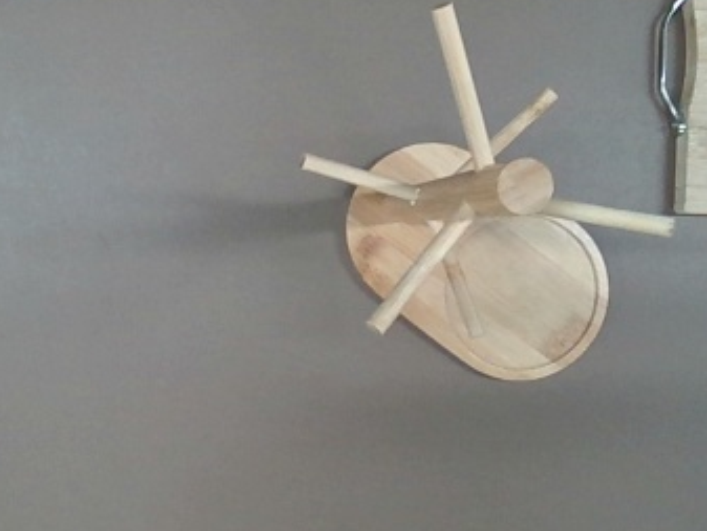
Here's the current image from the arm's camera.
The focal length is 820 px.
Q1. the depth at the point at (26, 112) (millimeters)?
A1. 599 mm.

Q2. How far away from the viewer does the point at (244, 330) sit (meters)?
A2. 0.627 m from the camera.

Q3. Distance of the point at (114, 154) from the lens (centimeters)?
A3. About 60.9 cm from the camera.

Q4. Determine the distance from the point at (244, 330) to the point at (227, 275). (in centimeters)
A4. roughly 4.4 cm

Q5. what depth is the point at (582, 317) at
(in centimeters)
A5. Roughly 65.3 cm from the viewpoint.

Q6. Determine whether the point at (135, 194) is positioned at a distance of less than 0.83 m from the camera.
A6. yes

